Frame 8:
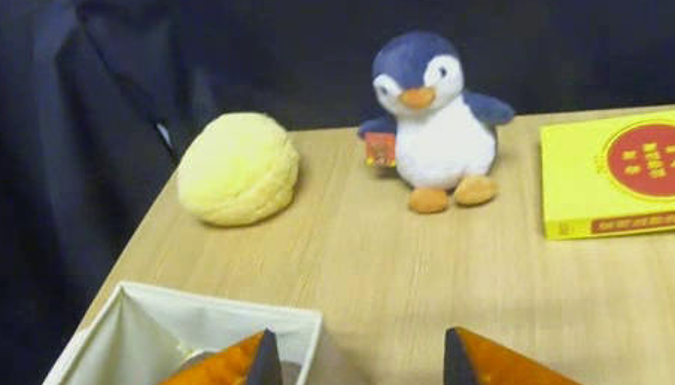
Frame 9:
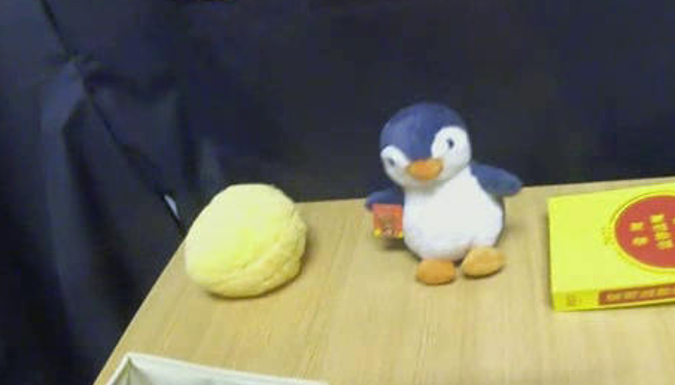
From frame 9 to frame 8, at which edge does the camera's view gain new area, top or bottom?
Bottom
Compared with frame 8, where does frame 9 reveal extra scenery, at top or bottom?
Top
